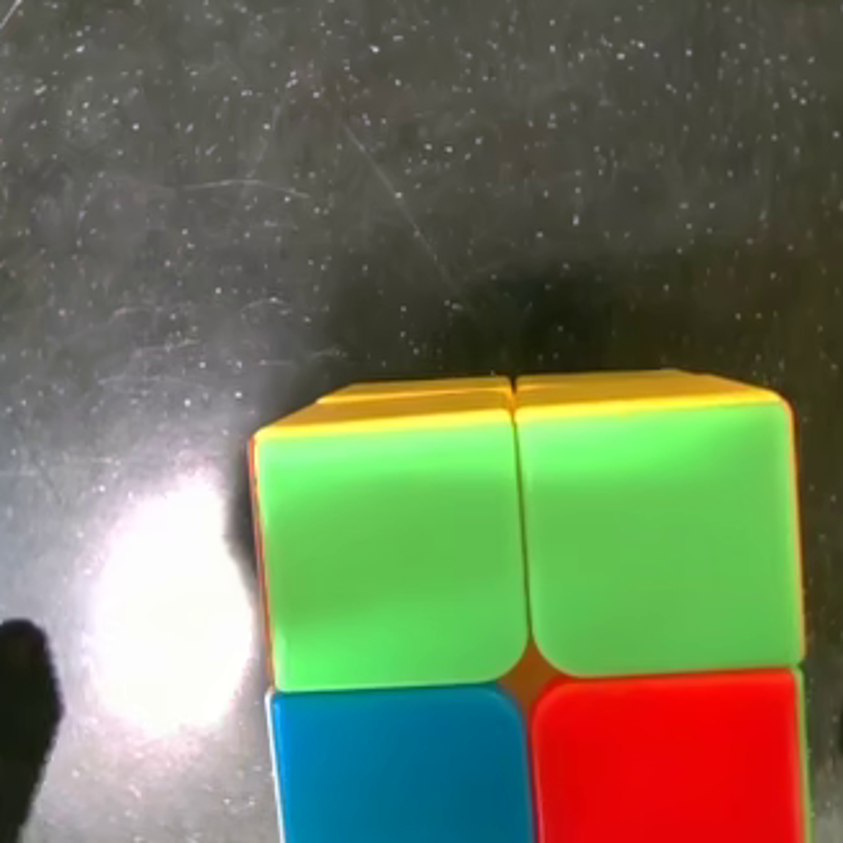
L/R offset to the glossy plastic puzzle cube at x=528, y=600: 0.7 centimeters to the right.
